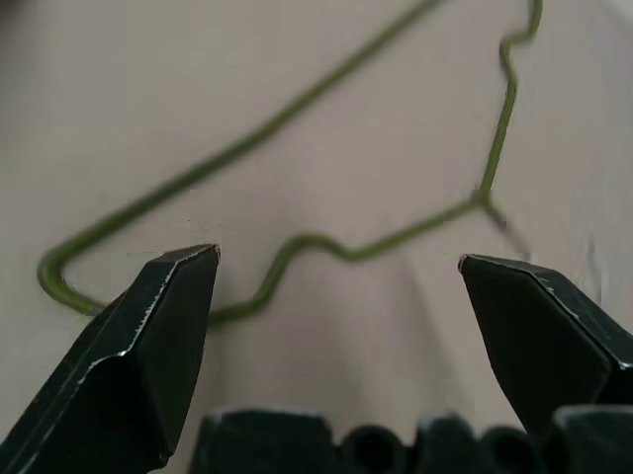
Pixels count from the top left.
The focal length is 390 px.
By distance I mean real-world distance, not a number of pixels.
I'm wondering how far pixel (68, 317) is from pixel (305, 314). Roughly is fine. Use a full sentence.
The estimated distance from pixel (68, 317) to pixel (305, 314) is 7 cm.
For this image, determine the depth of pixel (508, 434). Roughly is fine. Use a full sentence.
From the viewpoint of this photo, pixel (508, 434) is 6 cm away.
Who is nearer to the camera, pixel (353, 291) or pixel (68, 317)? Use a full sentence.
Between pixel (353, 291) and pixel (68, 317), the one more in the foreground is pixel (68, 317).
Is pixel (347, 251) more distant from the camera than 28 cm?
No
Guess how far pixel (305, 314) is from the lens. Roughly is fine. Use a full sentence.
From the viewpoint of this photo, pixel (305, 314) is 14 cm away.
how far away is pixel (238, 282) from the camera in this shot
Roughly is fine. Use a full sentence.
In camera coordinates, pixel (238, 282) has a depth of 13 cm.
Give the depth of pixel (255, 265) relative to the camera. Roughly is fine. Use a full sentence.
From the viewpoint of this photo, pixel (255, 265) is 13 cm away.
